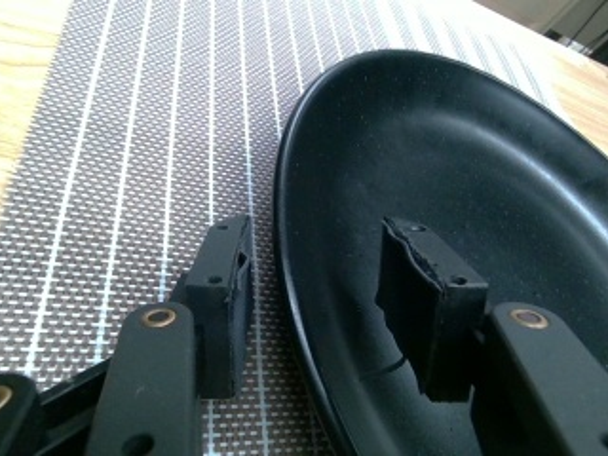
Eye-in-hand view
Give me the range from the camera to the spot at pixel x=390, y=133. ~0.166 m.
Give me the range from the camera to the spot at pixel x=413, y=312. ~0.081 m.
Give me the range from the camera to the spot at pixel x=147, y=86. ~0.135 m.
